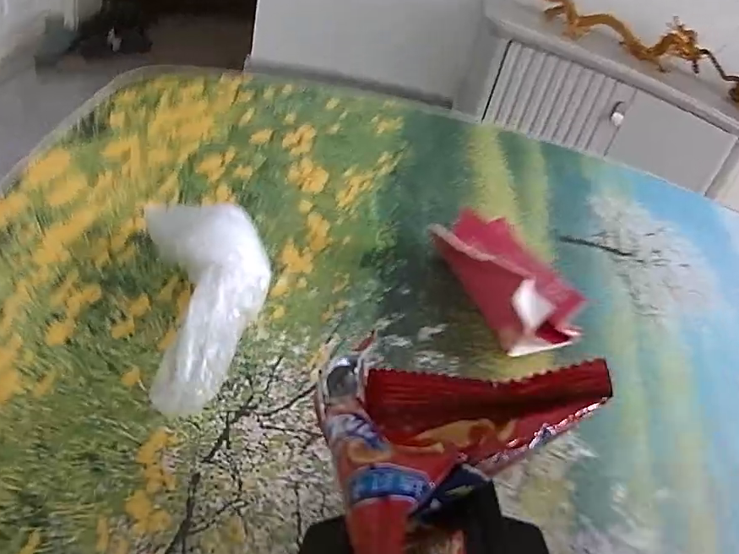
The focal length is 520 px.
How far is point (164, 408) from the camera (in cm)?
15.2
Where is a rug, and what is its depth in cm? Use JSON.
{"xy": [10, 296], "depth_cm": 17.1}
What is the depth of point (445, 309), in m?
0.224
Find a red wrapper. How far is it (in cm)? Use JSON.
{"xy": [513, 288], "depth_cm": 20.1}
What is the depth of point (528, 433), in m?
0.104
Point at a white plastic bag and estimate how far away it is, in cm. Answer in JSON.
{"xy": [209, 301], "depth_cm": 16.3}
